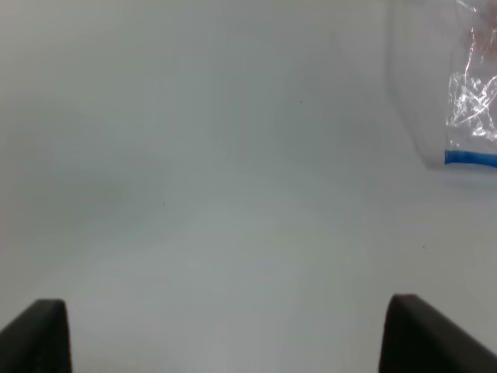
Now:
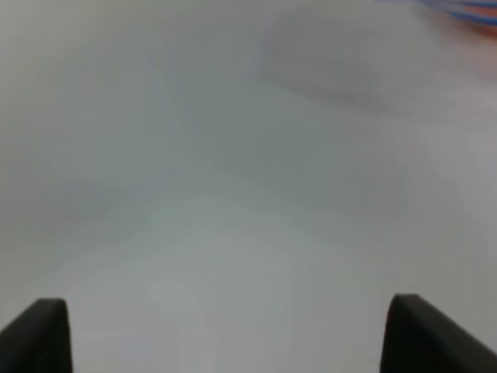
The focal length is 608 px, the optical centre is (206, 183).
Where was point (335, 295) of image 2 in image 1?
[368, 278]
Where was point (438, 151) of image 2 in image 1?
[483, 149]
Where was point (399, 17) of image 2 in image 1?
[452, 15]
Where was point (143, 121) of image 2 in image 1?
[187, 91]
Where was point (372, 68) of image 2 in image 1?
[421, 61]
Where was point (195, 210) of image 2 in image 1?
[233, 182]
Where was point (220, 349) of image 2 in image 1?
[249, 319]
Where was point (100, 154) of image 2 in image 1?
[142, 119]
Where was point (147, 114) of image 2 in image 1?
[192, 85]
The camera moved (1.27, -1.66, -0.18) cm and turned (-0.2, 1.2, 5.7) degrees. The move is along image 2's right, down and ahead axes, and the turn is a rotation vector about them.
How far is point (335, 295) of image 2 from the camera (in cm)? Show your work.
Match in image 1: (368, 278)
Lens distortion: small
Without the rotation = (368, 278) rotated by (0.2, -1.2, -5.7) degrees = (363, 259)
Disparity in y = 259 − 295 = -36 px
Pixels from centre = 259 − 183 = 76 px
Depth = (focal length × move down − pixels from centre × move ahead) ÷ disparity = (608 × (-1.66) − 76 × (-0.18)) ÷ (-36) = (-1009.28 − (-13.68)) ÷ (-36) = -995.6 ÷ (-36) = 27.7 cm
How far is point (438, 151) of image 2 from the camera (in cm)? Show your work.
Match in image 1: (483, 149)
Lens distortion: small
Without the rotation = (483, 149) rotated by (0.2, -1.2, -5.7) degrees = (463, 121)
Disparity in y = 121 − 151 = -30 px
Pixels from centre = 121 − 183 = -62 px
Depth = (focal length × move down − pixels from centre × move ahead) ÷ disparity = (608 × (-1.66) − (-62) × (-0.18)) ÷ (-30) = (-1009.28 − 11.16) ÷ (-30) = -1020.44 ÷ (-30) = 34.0 cm
